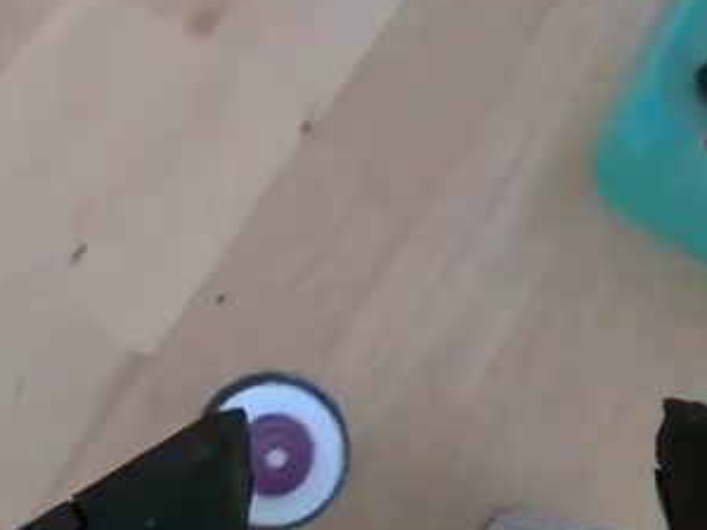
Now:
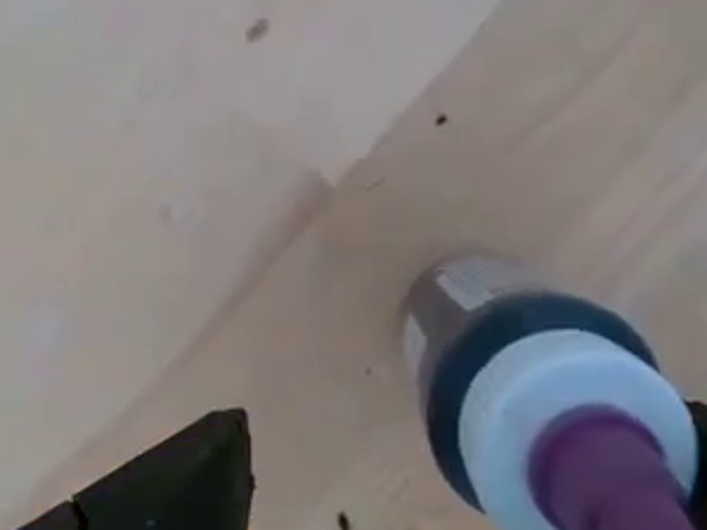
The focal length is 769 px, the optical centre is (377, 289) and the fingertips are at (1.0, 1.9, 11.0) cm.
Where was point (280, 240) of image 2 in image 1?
[110, 399]
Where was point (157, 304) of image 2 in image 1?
[14, 464]
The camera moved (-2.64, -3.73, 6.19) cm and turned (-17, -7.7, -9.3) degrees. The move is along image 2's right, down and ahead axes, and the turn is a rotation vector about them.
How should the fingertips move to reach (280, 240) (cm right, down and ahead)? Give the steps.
Same point in image 1: (110, 399)
Lens distortion: small
Corrected for the turn = (110, 399) rotated by (17, 7.7, 9.3) degrees = (224, 135)
Disparity in y = 135 − 240 = -105 px
Pixels from centre = 135 − 289 = -154 px
Depth = (focal length × move down − pixels from centre × move ahead) ÷ disparity = (769 × (-3.73) − (-154) × 6.19) ÷ (-105) = (-2868.37 − (-953.26)) ÷ (-105) = -1915.11 ÷ (-105) = 18.2 cm
Right of the camera = (x − centre x) × depth ÷ focal length = (280 − 377) × 18.2 ÷ 769 = -2.3 cm
Down from the camera = (y − centre y) × depth ÷ focal length = (240 − 289) × 18.2 ÷ 769 = -1.2 cm
From the fingertips = (right, down, depth) − fingertips = (-2.3, -1.2, 18.2) − (1.0, 1.9, 11.0) = (-3.3, -3.1, 7.2) cm
Between the fingers? no
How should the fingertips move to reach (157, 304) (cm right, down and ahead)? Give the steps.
Same point in image 1: (14, 464)
Lens distortion: small
Corrected for the turn = (14, 464) rotated by (17, 7.7, 9.3) degrees = (133, 182)
Disparity in y = 182 − 304 = -122 px
Pixels from centre = 182 − 289 = -107 px
Depth = (focal length × move down − pixels from centre × move ahead) ÷ disparity = (769 × (-3.73) − (-107) × 6.19) ÷ (-122) = (-2868.37 − (-662.33)) ÷ (-122) = -2206.04 ÷ (-122) = 18.1 cm
Right of the camera = (x − centre x) × depth ÷ focal length = (157 − 377) × 18.1 ÷ 769 = -5.2 cm
Down from the camera = (y − centre y) × depth ÷ focal length = (304 − 289) × 18.1 ÷ 769 = 0.4 cm
From the fingertips = (right, down, depth) − fingertips = (-5.2, 0.4, 18.1) − (1.0, 1.9, 11.0) = (-6.2, -1.5, 7.1) cm
Between the fingers? no
